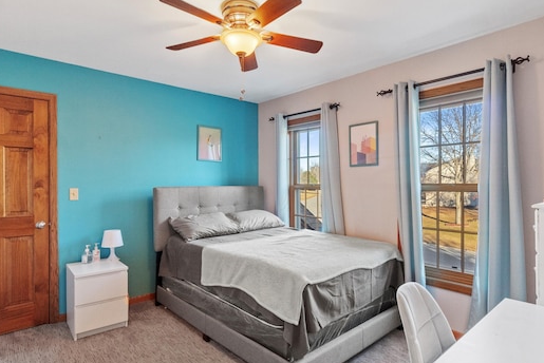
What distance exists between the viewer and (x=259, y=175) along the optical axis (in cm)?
475

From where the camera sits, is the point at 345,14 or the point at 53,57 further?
the point at 53,57

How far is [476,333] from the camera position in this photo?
4.47 ft

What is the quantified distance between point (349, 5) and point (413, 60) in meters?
1.14

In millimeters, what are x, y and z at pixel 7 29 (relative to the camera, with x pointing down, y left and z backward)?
(-1138, 1974, -2471)

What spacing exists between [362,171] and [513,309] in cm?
197

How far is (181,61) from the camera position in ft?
10.3

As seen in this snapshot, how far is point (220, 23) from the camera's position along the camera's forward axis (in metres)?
2.03

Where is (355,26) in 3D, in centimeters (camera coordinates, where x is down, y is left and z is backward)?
(-116, -62, -248)

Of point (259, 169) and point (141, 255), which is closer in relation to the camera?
point (141, 255)

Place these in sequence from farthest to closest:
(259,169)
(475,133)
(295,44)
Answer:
(259,169)
(475,133)
(295,44)

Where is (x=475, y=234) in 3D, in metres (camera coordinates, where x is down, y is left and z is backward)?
(0.45, -1.70, -2.72)

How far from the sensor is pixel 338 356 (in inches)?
86.2

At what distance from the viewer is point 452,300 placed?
109 inches

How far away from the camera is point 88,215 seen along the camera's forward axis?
3.27 metres

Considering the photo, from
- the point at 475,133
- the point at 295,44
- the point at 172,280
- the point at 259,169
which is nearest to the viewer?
the point at 295,44

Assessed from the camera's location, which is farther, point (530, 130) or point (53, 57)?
point (53, 57)

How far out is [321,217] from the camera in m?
3.87

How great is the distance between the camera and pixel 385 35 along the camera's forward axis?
2.61 metres

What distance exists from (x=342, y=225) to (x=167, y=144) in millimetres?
2215

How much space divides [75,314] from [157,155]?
1.79 metres

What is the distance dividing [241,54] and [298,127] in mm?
2079

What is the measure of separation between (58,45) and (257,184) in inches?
110
